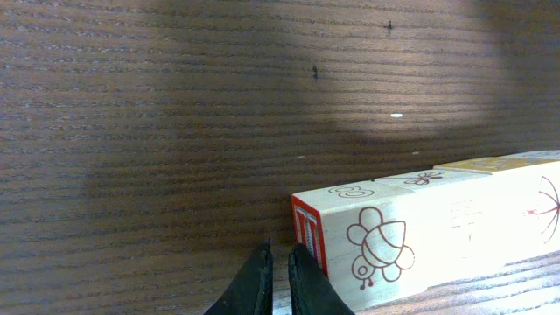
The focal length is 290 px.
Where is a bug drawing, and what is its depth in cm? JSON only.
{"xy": [378, 235], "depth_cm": 8.0}
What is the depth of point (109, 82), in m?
0.086
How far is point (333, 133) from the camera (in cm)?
10.7
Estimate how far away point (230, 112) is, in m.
0.096
